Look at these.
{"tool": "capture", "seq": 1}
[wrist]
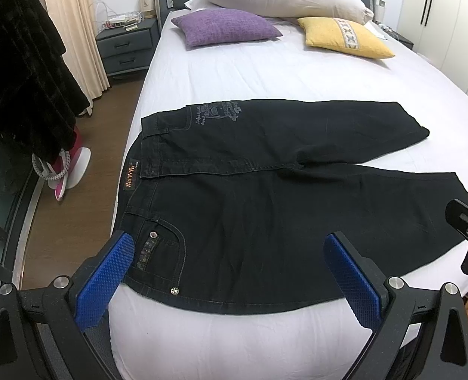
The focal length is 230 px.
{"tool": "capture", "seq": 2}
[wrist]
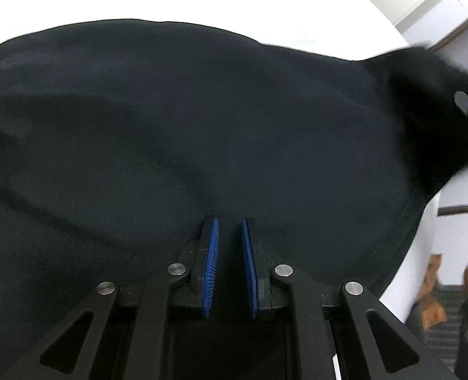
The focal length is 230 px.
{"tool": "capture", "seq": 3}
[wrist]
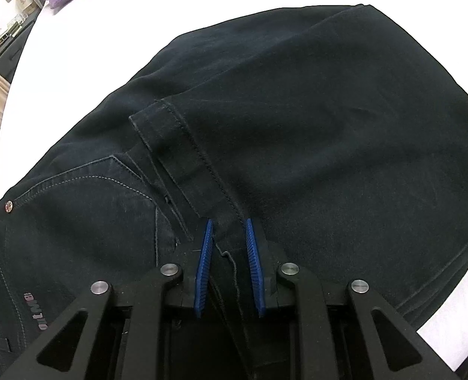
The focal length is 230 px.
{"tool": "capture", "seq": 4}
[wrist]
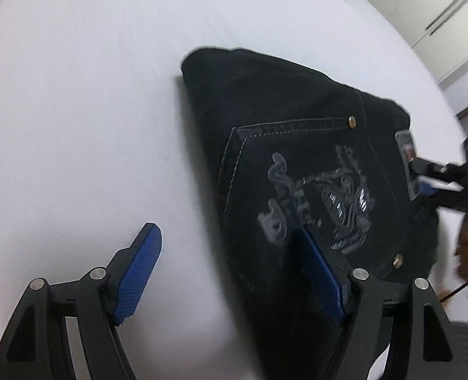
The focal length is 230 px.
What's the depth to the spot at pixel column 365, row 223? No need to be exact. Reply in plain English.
The spot at pixel column 365, row 223 has a depth from the camera of 140 millimeters.

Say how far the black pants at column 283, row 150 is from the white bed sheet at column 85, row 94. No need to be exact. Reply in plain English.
The 3D distance between the black pants at column 283, row 150 and the white bed sheet at column 85, row 94 comes to 137 millimeters.

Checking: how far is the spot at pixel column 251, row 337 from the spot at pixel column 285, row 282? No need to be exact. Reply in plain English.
The spot at pixel column 251, row 337 and the spot at pixel column 285, row 282 are 49 millimeters apart.

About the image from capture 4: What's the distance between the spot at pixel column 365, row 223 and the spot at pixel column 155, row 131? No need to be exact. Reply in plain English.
In the real scene, the spot at pixel column 365, row 223 and the spot at pixel column 155, row 131 are separated by 154 millimeters, point to point.

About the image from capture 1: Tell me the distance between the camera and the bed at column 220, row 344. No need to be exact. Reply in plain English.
Seen from the camera, the bed at column 220, row 344 lies at a depth of 255 millimeters.

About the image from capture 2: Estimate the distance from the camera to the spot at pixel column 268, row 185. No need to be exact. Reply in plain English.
The camera is separated from the spot at pixel column 268, row 185 by 125 millimeters.

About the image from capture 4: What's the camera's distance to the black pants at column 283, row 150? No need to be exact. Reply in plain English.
Along the camera's viewing axis, the black pants at column 283, row 150 are 127 millimeters out.

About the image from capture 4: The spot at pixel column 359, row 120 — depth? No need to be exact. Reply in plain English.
From where the picture was taken, the spot at pixel column 359, row 120 is about 162 millimeters away.

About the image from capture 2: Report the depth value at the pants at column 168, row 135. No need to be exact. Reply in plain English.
The scene depth at the pants at column 168, row 135 is 114 millimeters.

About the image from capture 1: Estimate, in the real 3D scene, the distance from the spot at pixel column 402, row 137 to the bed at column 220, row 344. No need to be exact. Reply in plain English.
Straight-line distance, the spot at pixel column 402, row 137 to the bed at column 220, row 344: 656 millimeters.

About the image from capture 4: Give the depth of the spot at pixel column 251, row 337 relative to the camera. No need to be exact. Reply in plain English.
The camera is separated from the spot at pixel column 251, row 337 by 120 millimeters.

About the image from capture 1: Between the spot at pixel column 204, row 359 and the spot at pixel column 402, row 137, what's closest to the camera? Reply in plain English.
When the spot at pixel column 204, row 359 and the spot at pixel column 402, row 137 are compared by distance to the camera, the closer is the spot at pixel column 204, row 359.

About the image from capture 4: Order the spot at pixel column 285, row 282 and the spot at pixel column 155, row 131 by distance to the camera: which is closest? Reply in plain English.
Comparing the spot at pixel column 285, row 282 with the spot at pixel column 155, row 131, the nearer to the camera is the spot at pixel column 285, row 282.

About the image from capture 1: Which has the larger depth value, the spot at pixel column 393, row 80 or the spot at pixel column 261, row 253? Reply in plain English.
Given the spot at pixel column 393, row 80 and the spot at pixel column 261, row 253, the farther one from the lens is the spot at pixel column 393, row 80.

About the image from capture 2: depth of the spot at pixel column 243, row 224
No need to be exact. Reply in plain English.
The estimated depth of the spot at pixel column 243, row 224 from the camera is 111 millimeters.

